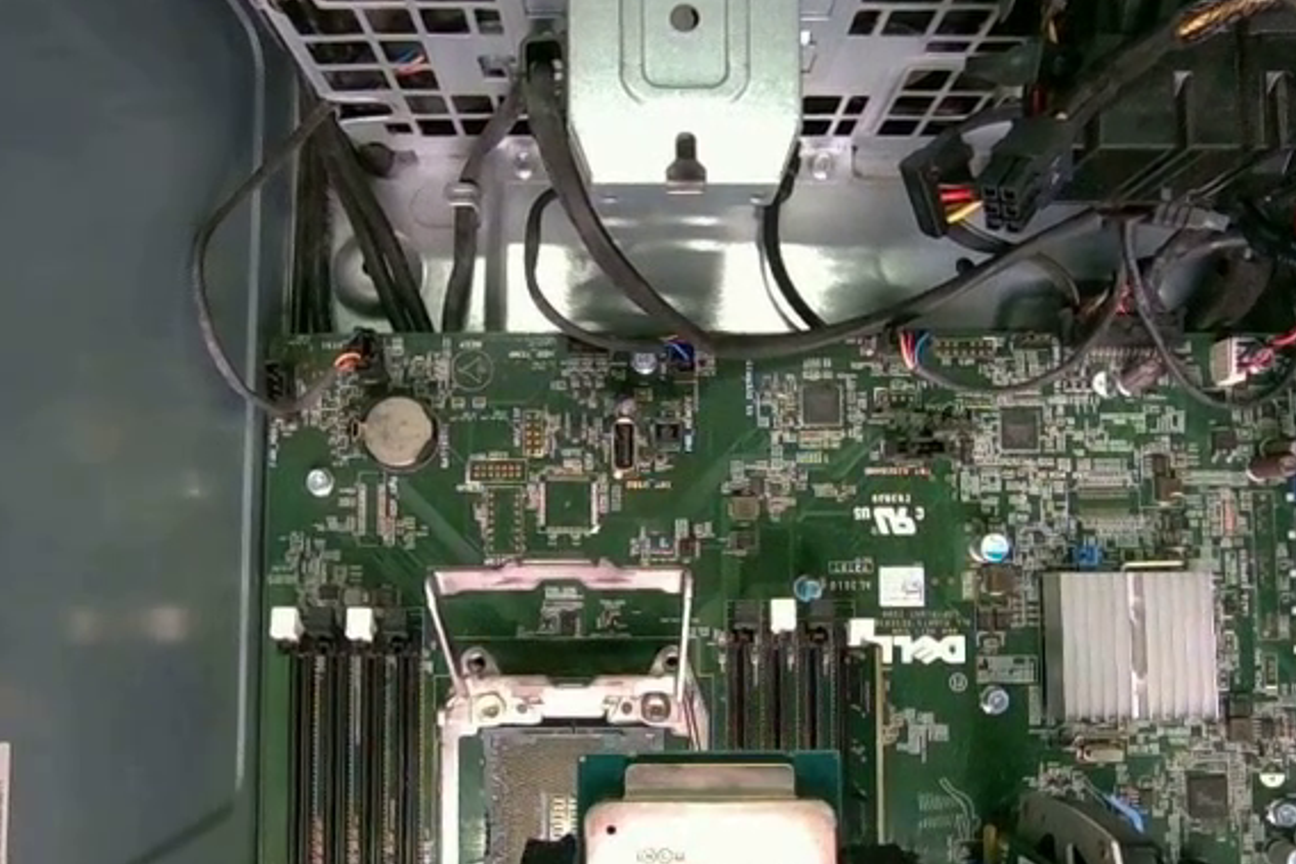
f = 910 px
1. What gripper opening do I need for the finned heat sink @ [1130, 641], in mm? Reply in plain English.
The finned heat sink @ [1130, 641] has a width of 48 mm.
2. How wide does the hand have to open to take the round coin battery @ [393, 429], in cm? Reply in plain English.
Measured across, the round coin battery @ [393, 429] comes to 2.3 cm.
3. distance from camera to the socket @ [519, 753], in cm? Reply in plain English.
The range from the camera to the socket @ [519, 753] is 25.5 cm.
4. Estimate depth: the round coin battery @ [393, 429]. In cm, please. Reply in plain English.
Along the camera's viewing axis, the round coin battery @ [393, 429] is 25.8 cm out.
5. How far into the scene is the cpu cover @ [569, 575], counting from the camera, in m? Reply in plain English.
The cpu cover @ [569, 575] appears at a camera distance of 0.259 m.
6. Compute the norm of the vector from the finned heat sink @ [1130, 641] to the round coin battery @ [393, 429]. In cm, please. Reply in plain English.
Straight-line distance, the finned heat sink @ [1130, 641] to the round coin battery @ [393, 429]: 21.5 cm.
